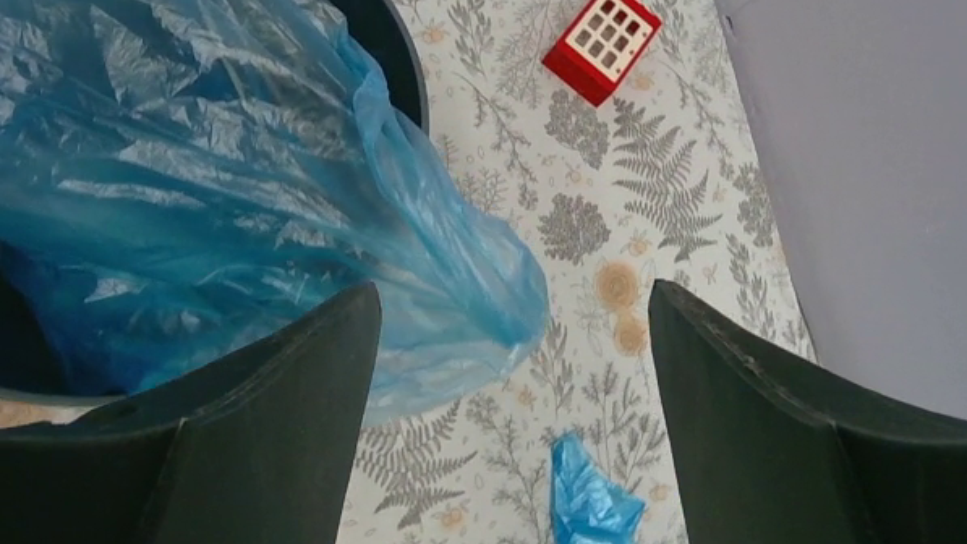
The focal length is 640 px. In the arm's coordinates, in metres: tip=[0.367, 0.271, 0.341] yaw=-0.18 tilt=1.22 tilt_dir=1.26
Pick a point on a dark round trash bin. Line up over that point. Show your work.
Dark round trash bin: at (29, 373)
Going straight down, the gripper lands at: (485, 311)
Offset right in the image ≈ -0.128 m
Offset up in the image ≈ -0.014 m
Image right, in the arm's axes = (cos(yaw), sin(yaw)) = (cos(-0.18), sin(-0.18)) = (0.984, -0.179)
Image up, in the arm's axes = (-sin(yaw), cos(yaw)) = (0.179, 0.984)
Move = offset right × image right + offset up × image up = -0.128 × (0.984, -0.179) + (-0.014) × (0.179, 0.984) = (-0.128, 0.009) m
Target = tip + move = (0.367, 0.271) + (-0.128, 0.009) = (0.239, 0.280) m
Distance to move = √((-0.128)² + 0.009²) = 0.128 m
Lined up already (within 0.02 m)? 0.128 ≥ 0.02, so no
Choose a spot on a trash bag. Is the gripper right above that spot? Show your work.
Trash bag: at (214, 167)
Going straight down, the gripper lands at: (485, 311)
Offset right in the image ≈ -0.072 m
Offset up in the image ≈ 0.033 m
Image right, in the arm's axes = (cos(yaw), sin(yaw)) = (cos(-0.18), sin(-0.18)) = (0.984, -0.179)
Image up, in the arm's axes = (-sin(yaw), cos(yaw)) = (0.179, 0.984)
Move = offset right × image right + offset up × image up = -0.072 × (0.984, -0.179) + 0.033 × (0.179, 0.984) = (-0.065, 0.045) m
Target = tip + move = (0.367, 0.271) + (-0.065, 0.045) = (0.302, 0.316) m
Distance to move = √((-0.065)² + 0.045²) = 0.079 m
Lined up (within 0.02 m)? 0.079 ≥ 0.02, so no
